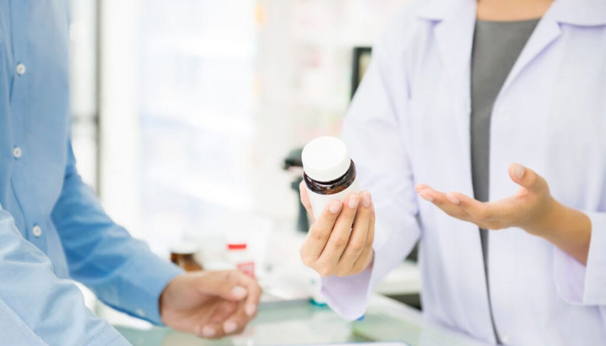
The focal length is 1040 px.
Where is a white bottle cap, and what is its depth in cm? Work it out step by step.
Pixel: (325, 158)
Opposite edges: (303, 162), (349, 156)
Span in pixels = √((349 - 303)² + (162 - 156)²) = 46 px
Real span ≈ 4.8 cm
Distance from the camera = focal length · real span / span in pixels = 1040 · 4.8 / 46 = 108.5 cm
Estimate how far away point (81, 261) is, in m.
1.377
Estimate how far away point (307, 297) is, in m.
1.500
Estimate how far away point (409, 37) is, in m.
1.430
